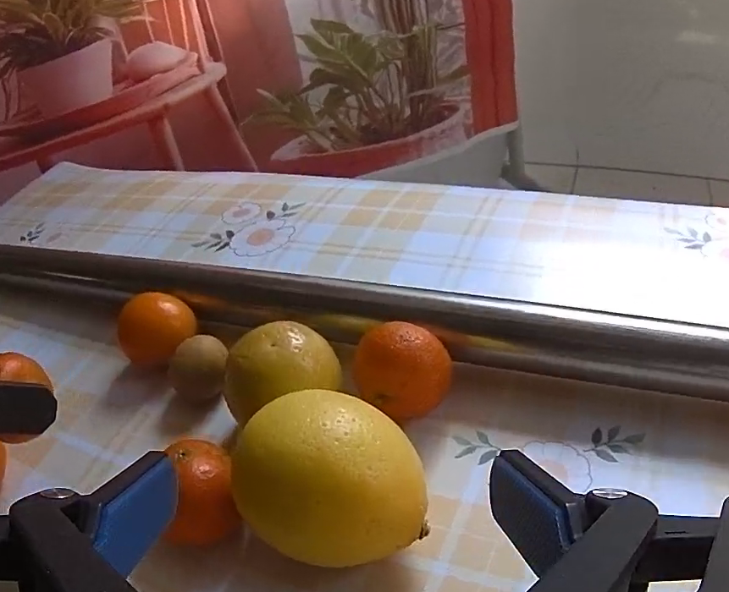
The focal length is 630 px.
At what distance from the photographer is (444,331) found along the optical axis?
246mm

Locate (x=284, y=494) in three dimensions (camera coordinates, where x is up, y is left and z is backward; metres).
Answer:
(-0.057, 0.023, -0.176)

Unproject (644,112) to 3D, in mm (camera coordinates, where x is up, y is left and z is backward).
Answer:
(377, -577, -1172)

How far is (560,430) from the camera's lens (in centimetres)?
22.3

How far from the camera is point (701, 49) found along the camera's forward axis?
1044 mm

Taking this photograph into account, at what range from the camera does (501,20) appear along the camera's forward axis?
98.1 centimetres

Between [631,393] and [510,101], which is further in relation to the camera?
[510,101]

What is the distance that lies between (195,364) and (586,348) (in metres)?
0.160

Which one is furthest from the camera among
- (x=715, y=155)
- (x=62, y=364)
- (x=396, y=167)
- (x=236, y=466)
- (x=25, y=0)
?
(x=715, y=155)

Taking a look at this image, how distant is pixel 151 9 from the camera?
0.781m

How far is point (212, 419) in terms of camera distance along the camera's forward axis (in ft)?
0.856

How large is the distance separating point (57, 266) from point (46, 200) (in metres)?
0.200

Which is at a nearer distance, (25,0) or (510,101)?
(25,0)

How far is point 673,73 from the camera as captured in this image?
109.5 centimetres

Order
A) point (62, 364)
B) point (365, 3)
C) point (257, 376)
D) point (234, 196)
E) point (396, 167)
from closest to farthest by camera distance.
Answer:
point (257, 376), point (62, 364), point (234, 196), point (365, 3), point (396, 167)

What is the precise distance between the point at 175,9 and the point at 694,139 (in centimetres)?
101.9

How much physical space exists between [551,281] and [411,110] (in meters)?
0.775

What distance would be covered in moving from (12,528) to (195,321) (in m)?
0.206

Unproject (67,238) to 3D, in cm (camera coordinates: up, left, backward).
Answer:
(4.3, 21.8, -43.0)

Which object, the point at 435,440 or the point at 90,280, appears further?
the point at 90,280

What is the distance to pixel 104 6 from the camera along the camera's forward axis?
751 mm

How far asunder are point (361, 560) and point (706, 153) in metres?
1.281

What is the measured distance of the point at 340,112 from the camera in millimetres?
977
